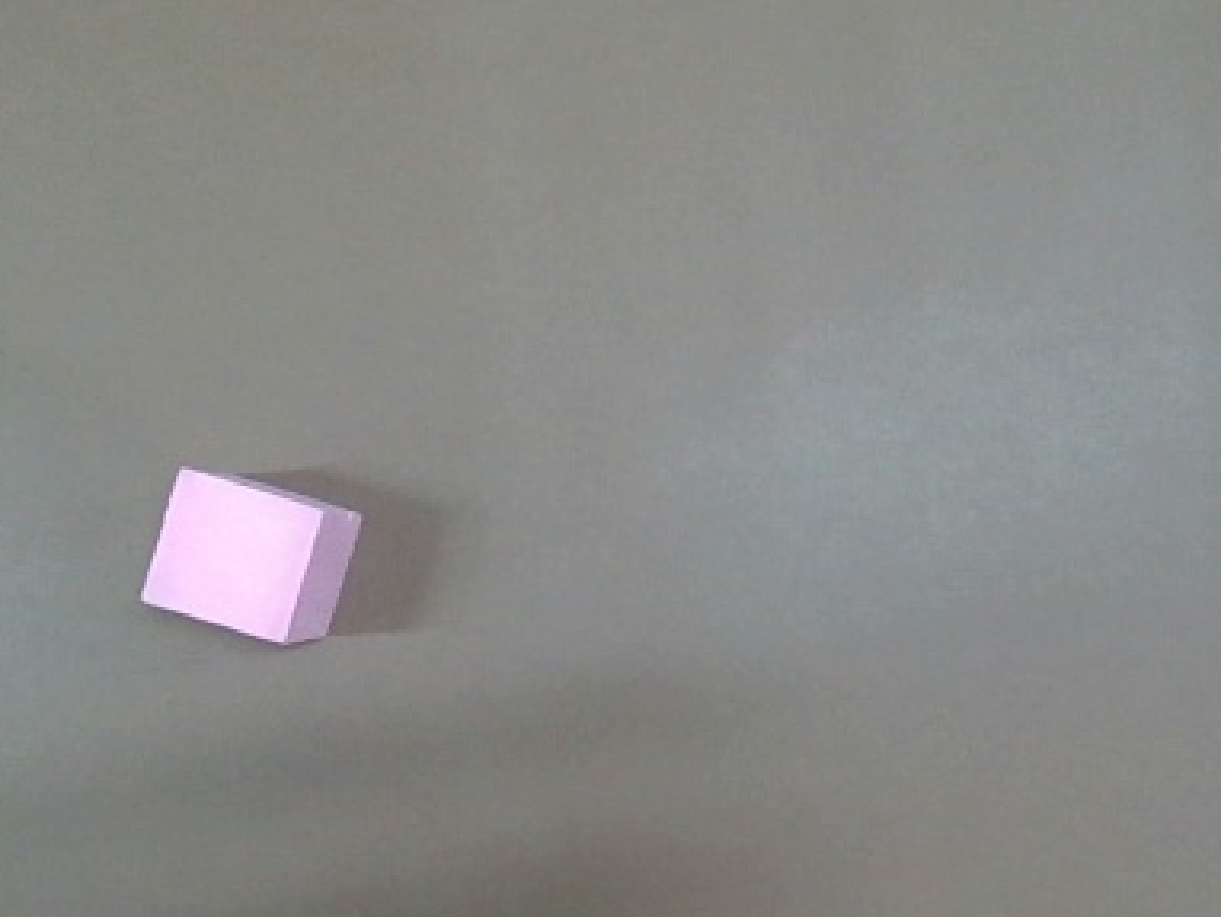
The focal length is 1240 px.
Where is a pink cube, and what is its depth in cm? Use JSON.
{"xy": [250, 554], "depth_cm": 51.3}
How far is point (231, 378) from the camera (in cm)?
56.8
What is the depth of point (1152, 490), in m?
0.576
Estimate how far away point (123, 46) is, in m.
0.559
